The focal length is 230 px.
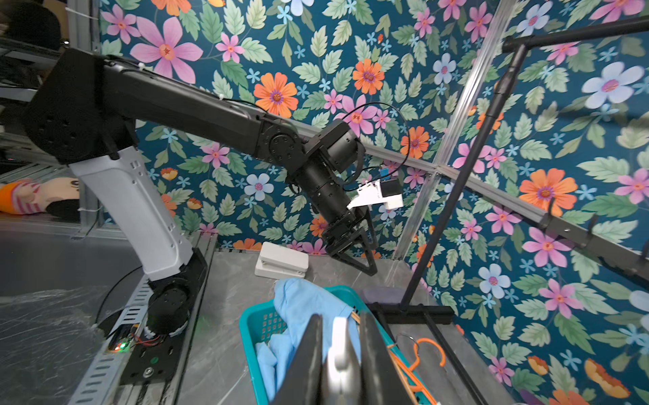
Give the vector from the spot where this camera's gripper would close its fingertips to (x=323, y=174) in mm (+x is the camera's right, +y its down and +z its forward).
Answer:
(-19, -87, 282)

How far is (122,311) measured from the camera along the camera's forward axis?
1.467 ft

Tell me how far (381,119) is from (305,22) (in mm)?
341

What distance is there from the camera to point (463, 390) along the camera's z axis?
53.0cm

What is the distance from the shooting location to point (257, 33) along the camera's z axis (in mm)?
571

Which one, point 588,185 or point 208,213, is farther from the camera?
point 208,213

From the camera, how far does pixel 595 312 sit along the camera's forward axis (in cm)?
45.2

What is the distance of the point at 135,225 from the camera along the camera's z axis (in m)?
0.34

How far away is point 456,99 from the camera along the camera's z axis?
810mm

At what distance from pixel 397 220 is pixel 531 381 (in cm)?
55.1

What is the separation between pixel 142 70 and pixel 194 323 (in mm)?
446

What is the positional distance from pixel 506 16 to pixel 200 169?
1033 mm

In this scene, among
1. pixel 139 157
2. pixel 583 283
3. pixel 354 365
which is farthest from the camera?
pixel 583 283

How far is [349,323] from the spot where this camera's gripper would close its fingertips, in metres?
0.37

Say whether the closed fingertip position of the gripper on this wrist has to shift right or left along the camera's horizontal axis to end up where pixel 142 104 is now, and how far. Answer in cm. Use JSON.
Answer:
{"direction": "left", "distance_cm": 24.4}

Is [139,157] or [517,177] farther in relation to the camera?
[517,177]

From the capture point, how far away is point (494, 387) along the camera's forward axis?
22.18 inches

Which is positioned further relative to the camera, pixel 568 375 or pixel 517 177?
pixel 517 177

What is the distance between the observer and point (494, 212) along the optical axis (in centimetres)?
66.8

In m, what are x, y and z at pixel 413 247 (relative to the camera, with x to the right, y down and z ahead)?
(0.330, 0.196, 0.953)

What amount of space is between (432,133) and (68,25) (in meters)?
0.97

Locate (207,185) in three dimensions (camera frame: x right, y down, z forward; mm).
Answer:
(-382, -33, 680)

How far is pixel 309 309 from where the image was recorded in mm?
419

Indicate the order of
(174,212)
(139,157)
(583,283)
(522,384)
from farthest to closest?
(174,212), (522,384), (583,283), (139,157)

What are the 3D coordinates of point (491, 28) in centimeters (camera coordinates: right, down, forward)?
(50.8, -51.6, 74.1)

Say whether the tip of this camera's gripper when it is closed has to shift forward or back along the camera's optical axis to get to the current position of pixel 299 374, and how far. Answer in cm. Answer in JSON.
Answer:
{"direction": "back", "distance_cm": 2.9}

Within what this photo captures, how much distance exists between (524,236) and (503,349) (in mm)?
280
